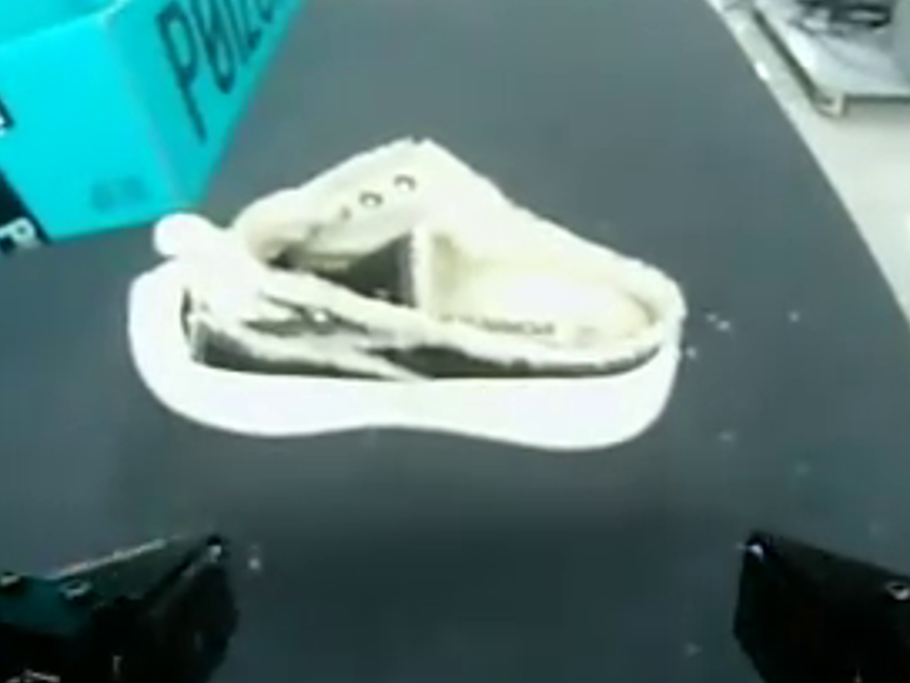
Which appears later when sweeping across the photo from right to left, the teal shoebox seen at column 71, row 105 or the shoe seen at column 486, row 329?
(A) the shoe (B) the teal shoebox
B

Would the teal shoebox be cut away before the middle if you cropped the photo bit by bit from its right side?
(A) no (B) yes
A

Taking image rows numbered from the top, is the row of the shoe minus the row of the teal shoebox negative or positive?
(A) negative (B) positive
B

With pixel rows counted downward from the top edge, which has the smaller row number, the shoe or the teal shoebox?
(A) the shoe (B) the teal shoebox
B

